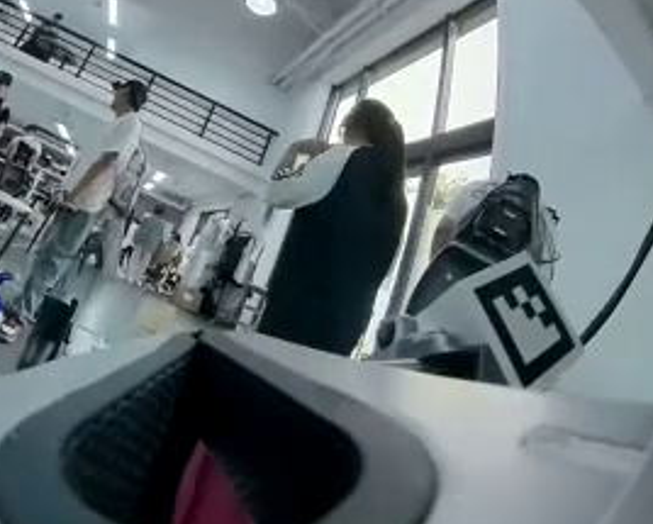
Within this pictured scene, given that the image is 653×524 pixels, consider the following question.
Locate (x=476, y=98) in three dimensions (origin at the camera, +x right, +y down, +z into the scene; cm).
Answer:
(156.6, -149.6, 353.9)

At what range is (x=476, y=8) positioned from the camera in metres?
3.757

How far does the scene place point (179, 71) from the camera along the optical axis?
5.643m

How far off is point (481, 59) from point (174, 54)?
5.170 metres

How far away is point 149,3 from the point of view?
4.921 m

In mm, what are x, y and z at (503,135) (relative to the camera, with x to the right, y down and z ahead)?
(1415, -887, 2834)

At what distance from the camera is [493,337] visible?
177 millimetres

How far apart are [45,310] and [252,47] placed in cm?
704.7

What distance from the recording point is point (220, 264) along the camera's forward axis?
548.0 cm

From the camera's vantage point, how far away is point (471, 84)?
3633mm

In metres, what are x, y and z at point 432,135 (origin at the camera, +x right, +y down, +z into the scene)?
(1.143, -1.240, 3.817)

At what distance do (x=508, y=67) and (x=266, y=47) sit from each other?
15.497ft

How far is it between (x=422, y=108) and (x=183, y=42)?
4.522 metres

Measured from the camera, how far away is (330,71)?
227.86 inches

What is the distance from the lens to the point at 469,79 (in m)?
3.678

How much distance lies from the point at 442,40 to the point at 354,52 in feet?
4.863

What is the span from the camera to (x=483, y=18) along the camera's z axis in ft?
12.040
